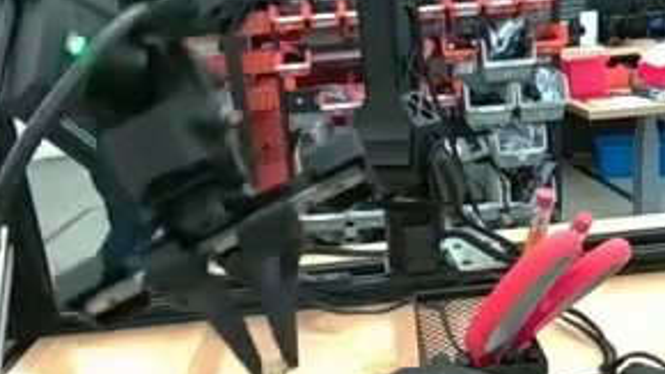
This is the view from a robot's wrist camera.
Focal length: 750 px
Find the distance between the surface at (x=647, y=267) and the camera. Measure in m. Just the number.
0.669

Can you tell how far the surface at (x=581, y=102) is from the camera? Measure in m. Just the number.
2.306

Length of the straight line joining the surface at (x=597, y=187) and the surface at (x=310, y=322)? Measure in m. Just the number.
3.239

